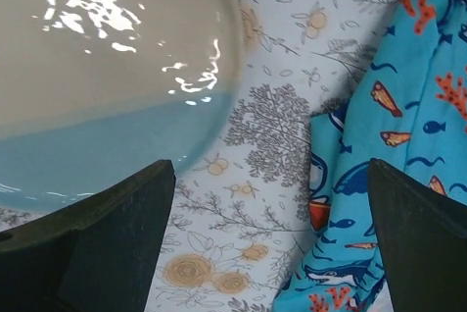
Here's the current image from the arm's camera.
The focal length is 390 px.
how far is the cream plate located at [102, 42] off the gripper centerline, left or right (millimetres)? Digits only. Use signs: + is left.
92
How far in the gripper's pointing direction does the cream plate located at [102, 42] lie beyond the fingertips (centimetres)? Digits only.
8.4
